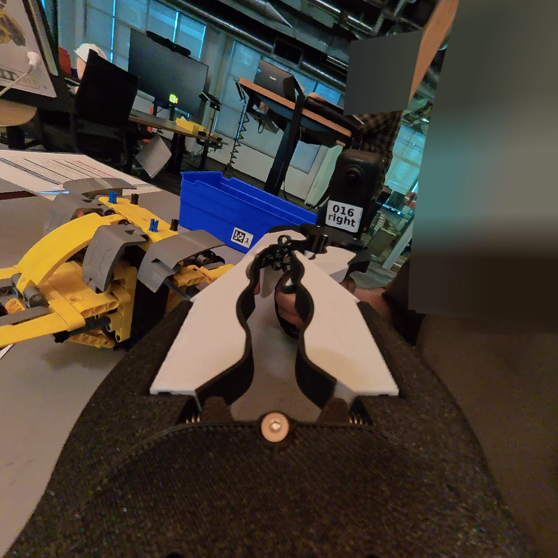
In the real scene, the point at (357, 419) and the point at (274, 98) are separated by 67.7 inches, point to point.
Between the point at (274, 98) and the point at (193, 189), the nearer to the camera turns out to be the point at (193, 189).
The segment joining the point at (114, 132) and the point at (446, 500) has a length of 98.0 inches.
